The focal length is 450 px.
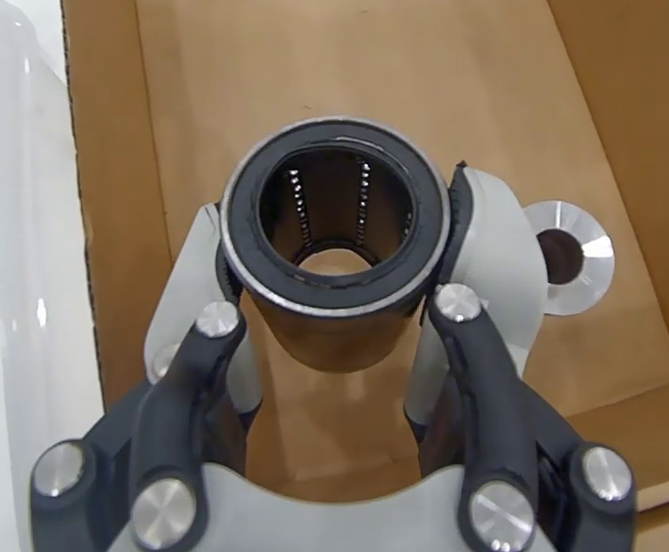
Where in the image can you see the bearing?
[331,331]

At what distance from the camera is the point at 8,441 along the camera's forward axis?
20.3 cm

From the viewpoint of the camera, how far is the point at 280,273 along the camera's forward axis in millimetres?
102

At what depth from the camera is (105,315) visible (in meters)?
0.136

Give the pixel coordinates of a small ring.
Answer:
(586,240)

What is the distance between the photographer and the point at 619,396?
19.0 centimetres

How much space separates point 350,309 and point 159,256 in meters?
0.115

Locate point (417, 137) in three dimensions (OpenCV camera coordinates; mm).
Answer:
(37, -63, 200)

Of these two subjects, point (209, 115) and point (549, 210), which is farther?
point (209, 115)

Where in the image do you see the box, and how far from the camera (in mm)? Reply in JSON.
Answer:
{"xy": [351, 8], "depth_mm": 205}

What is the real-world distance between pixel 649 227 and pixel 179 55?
0.229 meters

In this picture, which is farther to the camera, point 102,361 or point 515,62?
point 515,62

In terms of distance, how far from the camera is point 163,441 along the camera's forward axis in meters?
0.072

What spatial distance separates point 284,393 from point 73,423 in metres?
0.090

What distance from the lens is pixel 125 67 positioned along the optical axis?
0.184 metres

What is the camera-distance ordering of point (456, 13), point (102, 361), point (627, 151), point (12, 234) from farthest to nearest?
point (456, 13), point (627, 151), point (102, 361), point (12, 234)

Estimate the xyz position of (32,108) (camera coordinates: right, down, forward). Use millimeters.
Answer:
(-78, -42, 111)

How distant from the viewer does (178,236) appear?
19.9 cm

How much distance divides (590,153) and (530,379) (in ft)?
0.348

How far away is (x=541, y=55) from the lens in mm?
199
